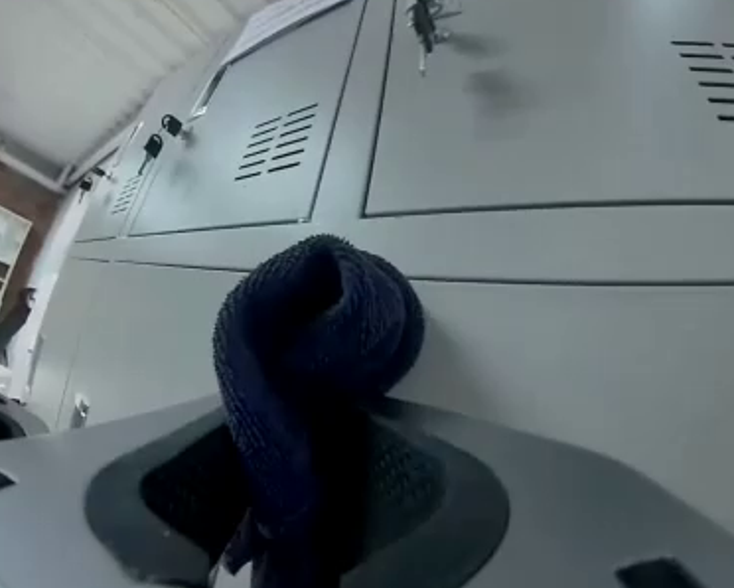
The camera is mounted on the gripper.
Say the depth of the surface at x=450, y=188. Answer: 0.133 m.
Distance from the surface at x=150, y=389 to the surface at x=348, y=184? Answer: 0.192 m.
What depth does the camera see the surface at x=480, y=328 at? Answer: 0.113 m.
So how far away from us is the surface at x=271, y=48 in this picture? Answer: 0.267 m.
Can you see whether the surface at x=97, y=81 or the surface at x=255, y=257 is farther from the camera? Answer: The surface at x=97, y=81.
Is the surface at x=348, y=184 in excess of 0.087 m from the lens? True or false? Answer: True.
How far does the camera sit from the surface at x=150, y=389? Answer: 0.173 m.
